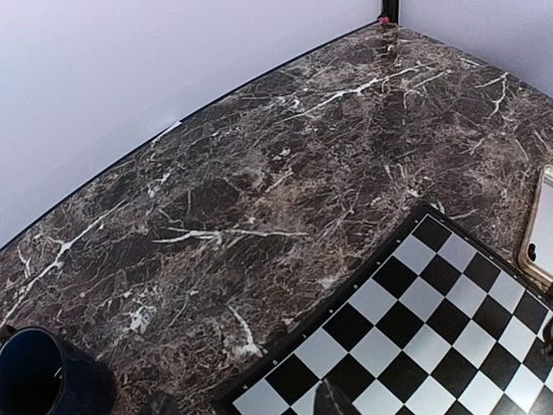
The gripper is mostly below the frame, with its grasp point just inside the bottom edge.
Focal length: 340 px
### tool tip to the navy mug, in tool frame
left 0.202 m / down 0.171 m / forward 0.119 m

